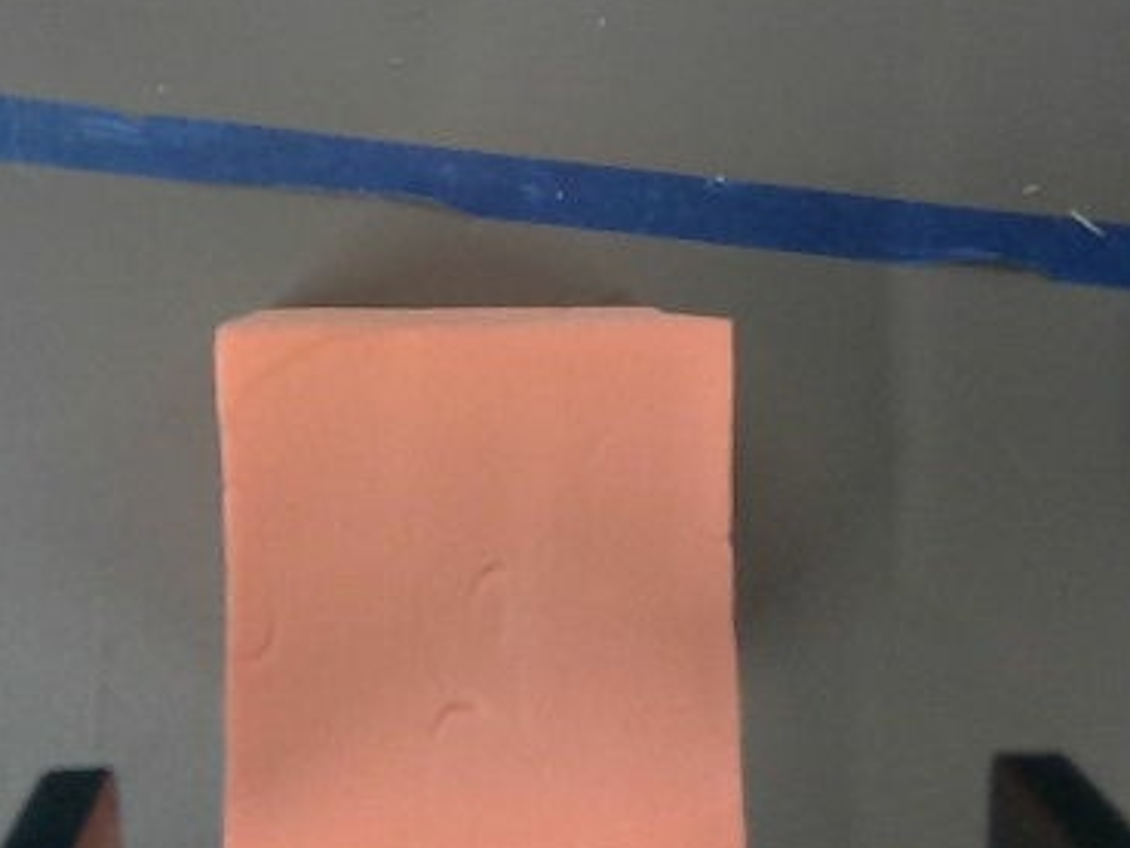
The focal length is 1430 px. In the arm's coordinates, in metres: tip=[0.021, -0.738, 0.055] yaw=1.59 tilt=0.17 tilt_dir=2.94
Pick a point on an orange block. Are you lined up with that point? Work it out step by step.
Orange block: pixel (477, 499)
Going straight down, the gripper lands at: (545, 795)
Offset right in the picture ≈ -0.007 m
Offset up in the picture ≈ 0.034 m
Picture right, in the arm's axes = (cos(yaw), sin(yaw)) = (cos(1.59), sin(1.59)) = (-0.019, 1.000)
Picture up, in the arm's axes = (-sin(yaw), cos(yaw)) = (-1.000, -0.019)
Move = offset right · picture right + offset up · picture up = -0.007 · (-0.019, 1.000) + 0.034 · (-1.000, -0.019) = (-0.034, -0.008) m
Goal = tip + move = (0.021, -0.738) + (-0.034, -0.008) = (-0.013, -0.746) m
Distance to move = √((-0.034)² + (-0.008)²) = 0.035 m
Lined up (within 0.02 m)? 0.035 ≥ 0.02, so no
